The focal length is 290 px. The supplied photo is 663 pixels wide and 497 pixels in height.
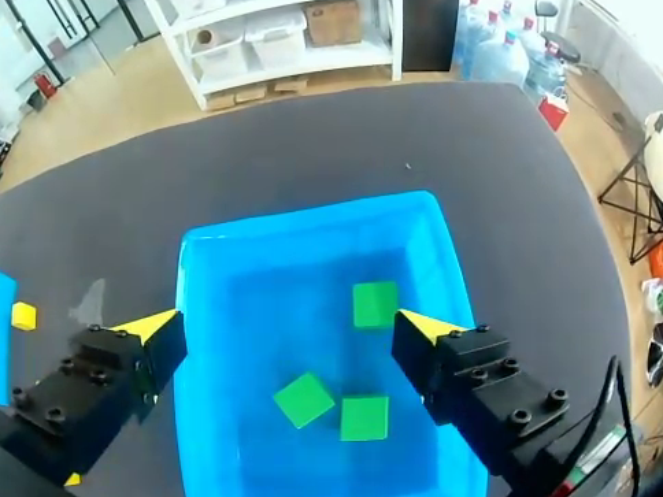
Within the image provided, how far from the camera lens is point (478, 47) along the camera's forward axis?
99.0 centimetres

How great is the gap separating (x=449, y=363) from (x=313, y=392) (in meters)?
0.109

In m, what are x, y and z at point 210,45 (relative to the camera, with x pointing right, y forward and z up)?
(-0.564, 1.044, 0.962)

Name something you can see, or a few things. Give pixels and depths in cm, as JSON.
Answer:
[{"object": "green cubes", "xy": [363, 416], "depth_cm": 15.8}]

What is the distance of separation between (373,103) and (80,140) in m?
2.498

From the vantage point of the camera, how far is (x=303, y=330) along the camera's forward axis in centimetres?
21.2

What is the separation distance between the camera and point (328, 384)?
0.196 metres

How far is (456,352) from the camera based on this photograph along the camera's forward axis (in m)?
0.082

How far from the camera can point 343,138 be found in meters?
0.288

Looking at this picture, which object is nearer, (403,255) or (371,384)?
(371,384)

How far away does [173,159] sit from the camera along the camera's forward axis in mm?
305

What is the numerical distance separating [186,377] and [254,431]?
77mm

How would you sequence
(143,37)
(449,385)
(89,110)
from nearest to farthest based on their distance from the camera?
(449,385) < (89,110) < (143,37)

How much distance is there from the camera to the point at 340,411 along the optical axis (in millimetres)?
187

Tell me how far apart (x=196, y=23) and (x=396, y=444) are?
1.502 m

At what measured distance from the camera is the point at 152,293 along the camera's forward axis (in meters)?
0.240

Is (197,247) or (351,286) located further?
(351,286)

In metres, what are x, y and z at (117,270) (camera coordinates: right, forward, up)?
(-0.231, 0.253, -0.031)
